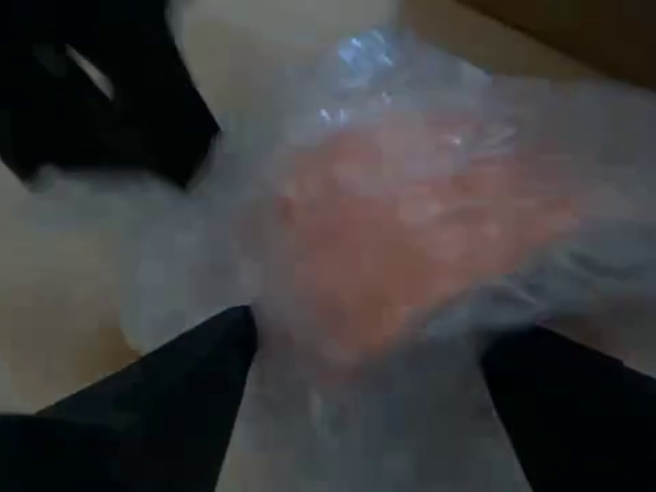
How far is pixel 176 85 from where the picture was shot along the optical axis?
0.136 m

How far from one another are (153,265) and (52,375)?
0.190 feet

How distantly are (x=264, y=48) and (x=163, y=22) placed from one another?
136mm

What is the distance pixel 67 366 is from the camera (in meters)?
0.174

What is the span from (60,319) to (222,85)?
14.7cm

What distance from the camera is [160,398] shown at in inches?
2.38

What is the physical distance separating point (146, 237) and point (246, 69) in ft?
0.381

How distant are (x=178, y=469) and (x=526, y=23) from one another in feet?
0.825

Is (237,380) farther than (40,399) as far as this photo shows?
No

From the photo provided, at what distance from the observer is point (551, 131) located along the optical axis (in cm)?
19.5

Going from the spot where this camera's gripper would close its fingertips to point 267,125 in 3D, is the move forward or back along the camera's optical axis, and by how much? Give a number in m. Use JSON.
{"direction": "forward", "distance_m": 0.105}

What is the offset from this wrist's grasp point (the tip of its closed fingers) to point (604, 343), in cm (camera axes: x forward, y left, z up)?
(4.2, -8.6, -1.4)

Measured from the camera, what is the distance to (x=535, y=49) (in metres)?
0.227

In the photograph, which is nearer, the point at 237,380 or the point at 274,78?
the point at 237,380

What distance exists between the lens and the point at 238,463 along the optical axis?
0.146m

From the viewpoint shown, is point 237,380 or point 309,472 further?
point 309,472

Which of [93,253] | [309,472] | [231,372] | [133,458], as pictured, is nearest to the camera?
[133,458]

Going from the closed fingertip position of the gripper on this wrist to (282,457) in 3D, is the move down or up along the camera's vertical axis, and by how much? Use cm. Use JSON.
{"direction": "down", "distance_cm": 5.1}

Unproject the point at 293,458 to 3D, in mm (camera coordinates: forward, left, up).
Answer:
(144, 11, -69)

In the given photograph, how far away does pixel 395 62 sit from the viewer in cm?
22.9

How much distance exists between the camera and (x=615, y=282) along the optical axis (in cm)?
15.6

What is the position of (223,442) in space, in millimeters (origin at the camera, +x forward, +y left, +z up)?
(86, 20, -38)

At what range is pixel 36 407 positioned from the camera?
0.167 metres

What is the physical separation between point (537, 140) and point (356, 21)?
13.2 cm

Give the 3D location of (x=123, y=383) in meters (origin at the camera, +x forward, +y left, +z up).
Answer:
(0.064, 0.030, -0.020)

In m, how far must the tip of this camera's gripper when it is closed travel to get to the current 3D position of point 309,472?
0.065

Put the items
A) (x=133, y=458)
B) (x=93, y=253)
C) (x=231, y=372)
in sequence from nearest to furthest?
(x=133, y=458) → (x=231, y=372) → (x=93, y=253)
